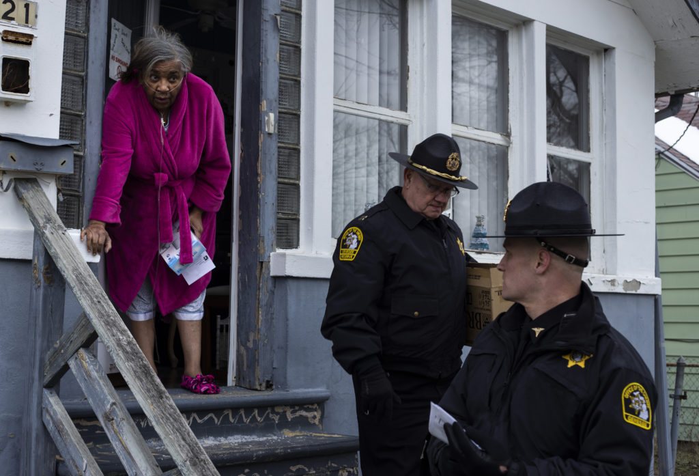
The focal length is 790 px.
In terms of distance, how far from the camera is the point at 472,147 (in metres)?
5.87

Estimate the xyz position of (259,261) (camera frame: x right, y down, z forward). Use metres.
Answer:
(-0.51, 0.13, 4.43)

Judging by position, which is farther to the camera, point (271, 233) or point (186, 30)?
point (186, 30)

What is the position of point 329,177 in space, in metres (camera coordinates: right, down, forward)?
(-0.12, -0.36, 4.65)

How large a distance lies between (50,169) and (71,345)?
0.87m

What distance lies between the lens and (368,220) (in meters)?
3.48

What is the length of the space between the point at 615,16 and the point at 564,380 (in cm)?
543

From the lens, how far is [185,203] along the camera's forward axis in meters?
4.13

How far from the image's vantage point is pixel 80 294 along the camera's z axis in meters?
3.02

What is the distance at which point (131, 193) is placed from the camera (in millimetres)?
4141

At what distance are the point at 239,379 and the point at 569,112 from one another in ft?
12.1

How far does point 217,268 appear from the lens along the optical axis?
6285mm

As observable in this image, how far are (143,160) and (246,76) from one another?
94 cm

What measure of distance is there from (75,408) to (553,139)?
173 inches

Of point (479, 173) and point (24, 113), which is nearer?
point (24, 113)

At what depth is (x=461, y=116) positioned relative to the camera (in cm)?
580

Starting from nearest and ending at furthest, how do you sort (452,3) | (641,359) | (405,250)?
(641,359) < (405,250) < (452,3)

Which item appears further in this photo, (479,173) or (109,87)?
(479,173)

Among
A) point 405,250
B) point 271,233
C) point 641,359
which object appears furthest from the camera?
point 271,233

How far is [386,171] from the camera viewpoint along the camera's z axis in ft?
17.3

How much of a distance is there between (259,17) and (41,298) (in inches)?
82.2

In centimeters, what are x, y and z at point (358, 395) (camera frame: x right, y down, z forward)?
(4, 67, 336)

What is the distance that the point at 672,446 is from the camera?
677 cm
